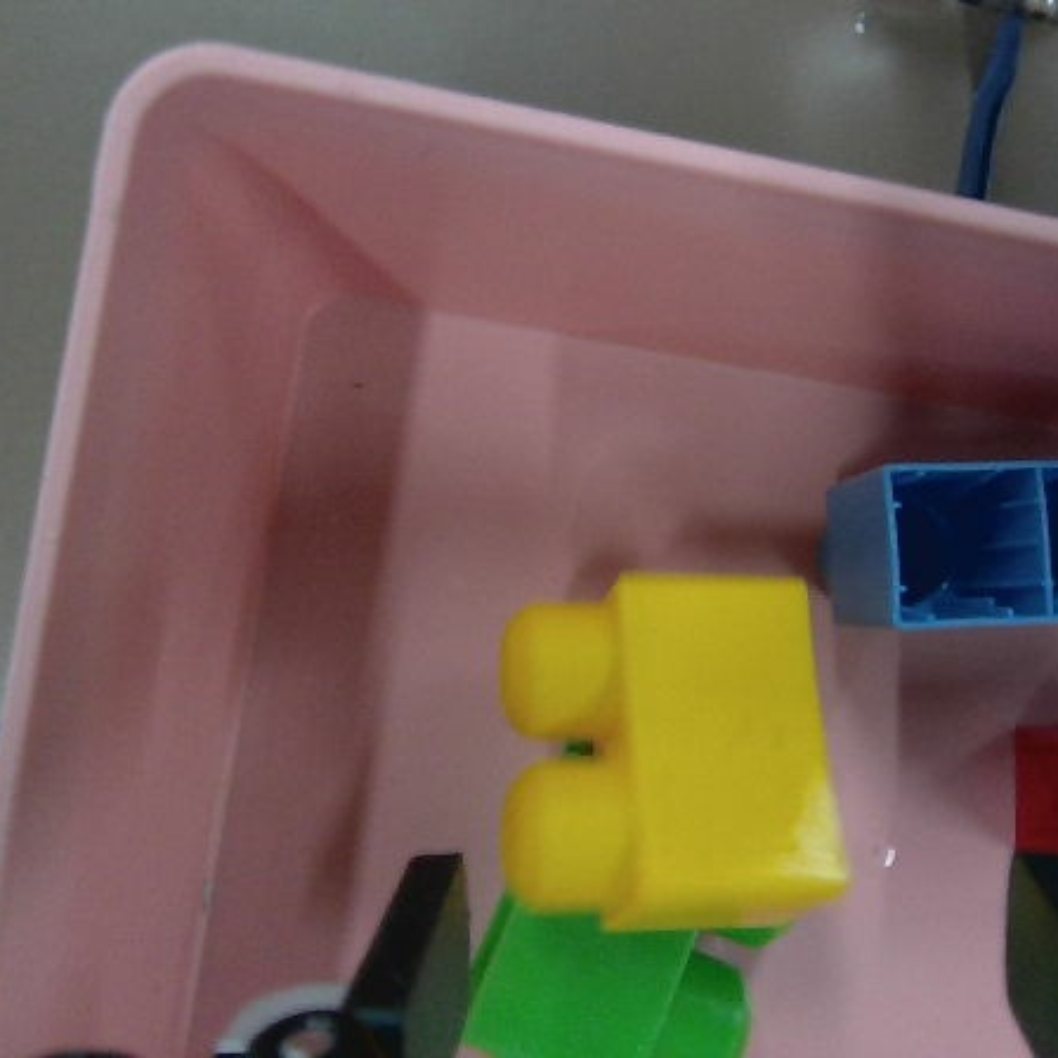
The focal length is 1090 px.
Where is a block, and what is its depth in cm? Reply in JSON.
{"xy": [695, 820], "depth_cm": 19.2}
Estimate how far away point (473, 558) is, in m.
0.26
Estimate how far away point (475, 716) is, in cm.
25.4
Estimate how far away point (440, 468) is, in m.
0.25
